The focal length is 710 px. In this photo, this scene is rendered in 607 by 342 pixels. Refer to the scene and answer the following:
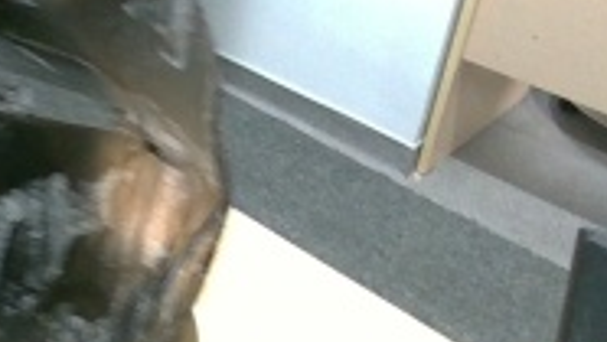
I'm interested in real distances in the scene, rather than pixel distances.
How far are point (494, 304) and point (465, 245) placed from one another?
0.580 feet

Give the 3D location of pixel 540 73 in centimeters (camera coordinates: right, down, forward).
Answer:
(47.9, -20.1, 160.5)

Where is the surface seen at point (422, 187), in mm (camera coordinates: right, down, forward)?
(280, 42, 1818)

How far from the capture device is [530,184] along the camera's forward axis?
6.179ft

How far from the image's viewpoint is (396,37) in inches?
67.81

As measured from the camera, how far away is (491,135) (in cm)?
205.0

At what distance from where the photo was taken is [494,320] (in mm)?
1482

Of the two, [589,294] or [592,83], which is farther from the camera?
[592,83]

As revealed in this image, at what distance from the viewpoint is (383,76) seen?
179.5cm

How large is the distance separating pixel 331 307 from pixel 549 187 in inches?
55.11

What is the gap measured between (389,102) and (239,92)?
48.0 centimetres

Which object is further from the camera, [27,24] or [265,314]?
[265,314]

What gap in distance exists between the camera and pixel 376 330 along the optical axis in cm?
59.6

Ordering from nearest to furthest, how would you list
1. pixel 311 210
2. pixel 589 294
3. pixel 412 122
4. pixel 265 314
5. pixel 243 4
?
pixel 589 294
pixel 265 314
pixel 311 210
pixel 412 122
pixel 243 4

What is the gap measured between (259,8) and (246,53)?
15.1cm

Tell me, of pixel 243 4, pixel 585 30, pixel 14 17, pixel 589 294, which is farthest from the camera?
pixel 243 4

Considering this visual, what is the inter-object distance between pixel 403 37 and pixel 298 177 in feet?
1.332

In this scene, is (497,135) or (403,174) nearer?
(403,174)

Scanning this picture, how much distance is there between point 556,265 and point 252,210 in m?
0.664

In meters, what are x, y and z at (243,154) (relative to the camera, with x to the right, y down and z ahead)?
(-0.160, -0.041, 1.835)

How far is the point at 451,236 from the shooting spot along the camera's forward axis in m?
1.678

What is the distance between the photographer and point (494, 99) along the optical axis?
6.606ft

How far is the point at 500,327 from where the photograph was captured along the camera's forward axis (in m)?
1.468
